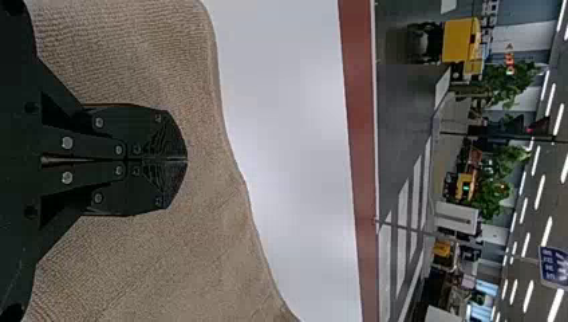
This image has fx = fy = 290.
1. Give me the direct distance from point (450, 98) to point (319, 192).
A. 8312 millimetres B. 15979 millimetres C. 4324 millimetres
A
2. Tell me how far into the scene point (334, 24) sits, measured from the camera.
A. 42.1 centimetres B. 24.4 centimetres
A
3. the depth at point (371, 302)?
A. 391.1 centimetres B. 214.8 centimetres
A
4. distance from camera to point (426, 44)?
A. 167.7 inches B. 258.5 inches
A
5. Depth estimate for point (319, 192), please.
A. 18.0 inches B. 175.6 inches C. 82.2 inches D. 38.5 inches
A
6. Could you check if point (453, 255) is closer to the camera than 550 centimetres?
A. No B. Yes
A
